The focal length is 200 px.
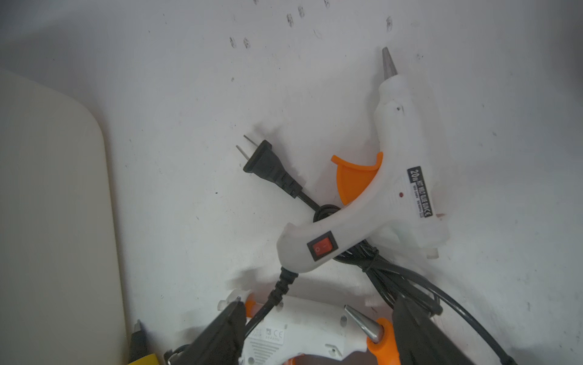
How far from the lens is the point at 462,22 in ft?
0.45

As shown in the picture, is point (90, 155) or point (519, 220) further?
point (90, 155)

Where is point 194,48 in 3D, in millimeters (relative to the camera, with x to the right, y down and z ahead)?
(-89, -112, 178)

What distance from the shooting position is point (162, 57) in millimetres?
184

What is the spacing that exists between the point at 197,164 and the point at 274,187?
0.233ft

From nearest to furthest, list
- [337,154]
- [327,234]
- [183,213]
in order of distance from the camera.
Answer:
[327,234], [337,154], [183,213]

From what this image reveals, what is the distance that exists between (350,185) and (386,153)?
30 mm

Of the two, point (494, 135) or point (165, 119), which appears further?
point (165, 119)

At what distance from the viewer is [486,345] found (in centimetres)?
13.2

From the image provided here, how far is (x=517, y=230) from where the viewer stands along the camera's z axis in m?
0.13

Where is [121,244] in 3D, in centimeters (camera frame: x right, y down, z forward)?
(-16.0, 4.9, 18.6)

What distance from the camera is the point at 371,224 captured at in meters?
0.12

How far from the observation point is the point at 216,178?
17.1 cm

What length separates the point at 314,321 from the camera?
13.3cm

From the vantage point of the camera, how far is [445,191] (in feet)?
0.45

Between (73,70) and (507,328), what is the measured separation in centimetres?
41.1

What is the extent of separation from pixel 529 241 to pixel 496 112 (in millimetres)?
79

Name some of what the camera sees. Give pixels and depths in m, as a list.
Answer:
- white glue gun (397, 151): 0.129 m
- shiny metal nozzle (388, 63): 0.144 m
